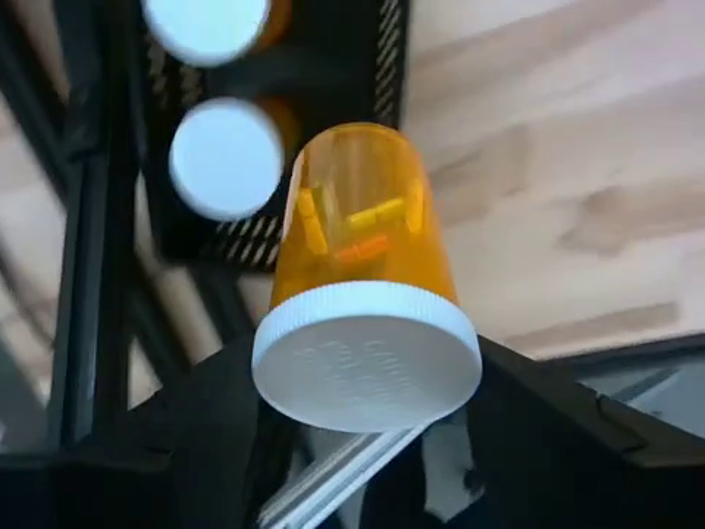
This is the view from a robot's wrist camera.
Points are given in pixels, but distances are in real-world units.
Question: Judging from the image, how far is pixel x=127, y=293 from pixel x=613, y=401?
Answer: 0.176 m

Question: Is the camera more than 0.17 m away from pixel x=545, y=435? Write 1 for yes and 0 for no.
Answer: 0

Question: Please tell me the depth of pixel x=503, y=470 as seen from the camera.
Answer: 0.089 m

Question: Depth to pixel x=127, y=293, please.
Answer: 0.190 m

